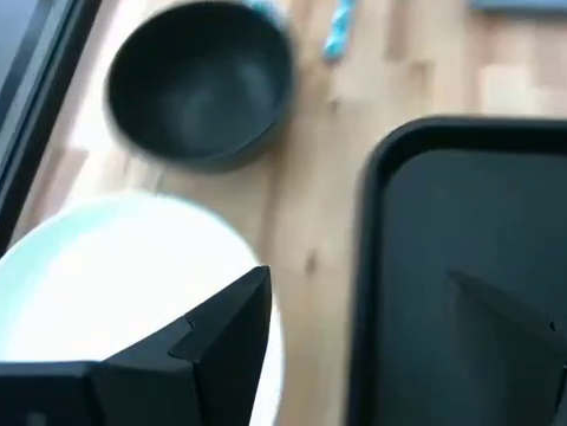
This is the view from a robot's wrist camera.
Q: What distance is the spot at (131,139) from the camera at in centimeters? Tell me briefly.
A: The depth is 34.2 cm.
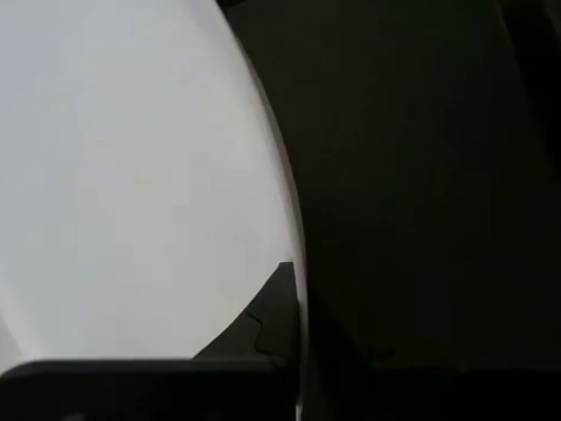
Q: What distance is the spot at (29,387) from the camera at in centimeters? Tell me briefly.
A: The depth is 3.4 cm.
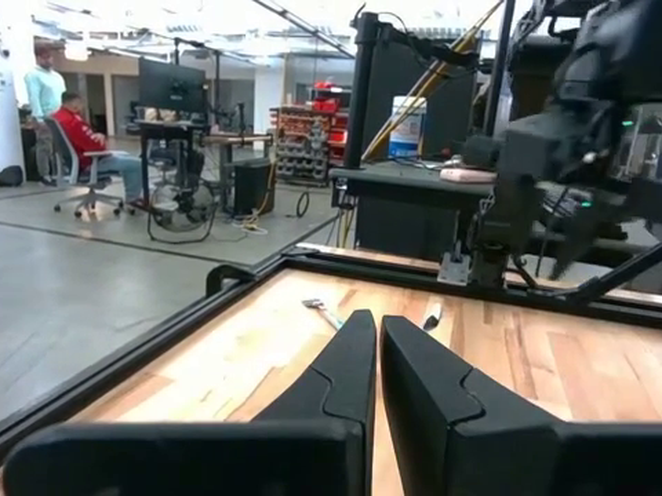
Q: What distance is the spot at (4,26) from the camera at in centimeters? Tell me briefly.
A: The depth is 397.7 cm.
